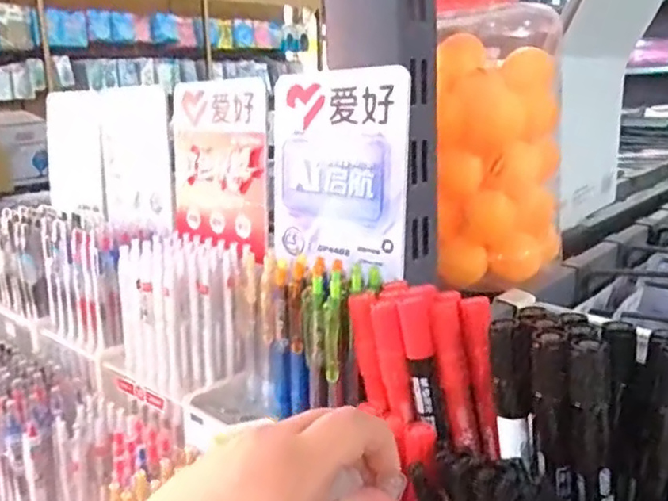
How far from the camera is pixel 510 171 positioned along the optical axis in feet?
1.506

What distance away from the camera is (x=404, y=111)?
0.365 m

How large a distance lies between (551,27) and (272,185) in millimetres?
245

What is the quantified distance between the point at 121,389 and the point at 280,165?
0.216m

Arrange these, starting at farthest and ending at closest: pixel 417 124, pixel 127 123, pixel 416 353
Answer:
pixel 127 123 > pixel 417 124 > pixel 416 353

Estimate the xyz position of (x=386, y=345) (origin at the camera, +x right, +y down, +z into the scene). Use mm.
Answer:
(28, 51, 339)

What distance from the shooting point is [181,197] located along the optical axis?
0.521m

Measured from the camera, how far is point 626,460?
0.272 metres

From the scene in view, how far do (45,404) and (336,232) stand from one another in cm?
27.0

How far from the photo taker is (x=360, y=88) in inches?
15.12

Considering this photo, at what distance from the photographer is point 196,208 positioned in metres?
0.510

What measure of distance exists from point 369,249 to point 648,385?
0.577 feet

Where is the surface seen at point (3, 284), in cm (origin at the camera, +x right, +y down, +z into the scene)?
(-32.9, 3.4, 61.5)

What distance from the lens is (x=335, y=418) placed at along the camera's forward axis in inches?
10.21

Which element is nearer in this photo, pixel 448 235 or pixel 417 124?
pixel 417 124

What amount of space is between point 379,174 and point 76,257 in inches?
11.59

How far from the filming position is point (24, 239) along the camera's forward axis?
574mm

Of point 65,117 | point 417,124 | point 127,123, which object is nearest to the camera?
point 417,124

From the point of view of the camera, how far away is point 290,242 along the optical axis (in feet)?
1.448

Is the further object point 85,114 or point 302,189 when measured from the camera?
point 85,114

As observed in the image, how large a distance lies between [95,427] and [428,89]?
34.0 cm

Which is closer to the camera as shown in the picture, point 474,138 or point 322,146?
point 322,146

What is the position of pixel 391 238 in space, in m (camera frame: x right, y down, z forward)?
(0.035, -0.007, 0.380)
